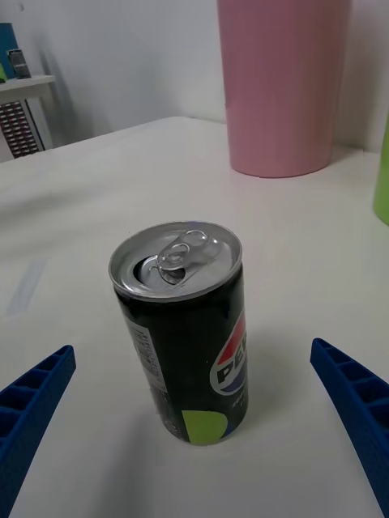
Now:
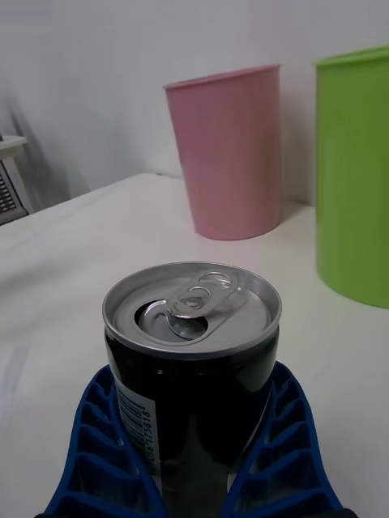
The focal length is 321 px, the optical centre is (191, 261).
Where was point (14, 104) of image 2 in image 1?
[42, 40]
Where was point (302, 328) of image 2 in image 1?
[357, 263]
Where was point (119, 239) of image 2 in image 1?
[147, 171]
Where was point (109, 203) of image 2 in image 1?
[137, 140]
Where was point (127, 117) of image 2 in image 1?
[163, 50]
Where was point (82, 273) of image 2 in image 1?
[106, 199]
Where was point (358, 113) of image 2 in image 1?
out of view
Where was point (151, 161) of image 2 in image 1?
[185, 102]
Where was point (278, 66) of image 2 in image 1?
out of view
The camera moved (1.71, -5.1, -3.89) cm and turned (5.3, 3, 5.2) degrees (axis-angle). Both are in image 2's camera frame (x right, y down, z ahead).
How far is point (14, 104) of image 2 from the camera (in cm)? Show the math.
Same point in image 1: (42, 40)
Lens distortion: too large to triangulate
Depth by eye: about 162.5 cm
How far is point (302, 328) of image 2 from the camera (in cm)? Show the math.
Same point in image 1: (357, 263)
Lens distortion: small
Corrected for the turn = (357, 263) rotated by (-5.3, -3, -5.2) degrees = (338, 278)
Parallax in y = 278 - 328 = -50 px
Pixels from centre = 278 - 261 = 17 px
Depth = (focal length * move down - pixels from centre * move ahead) / parallax = (321 * (-5.1) - 17 * (-3.89)) / (-50) = (-1637.1 - (-66.13)) / (-50) = -1570.97 / (-50) = 31.4 cm
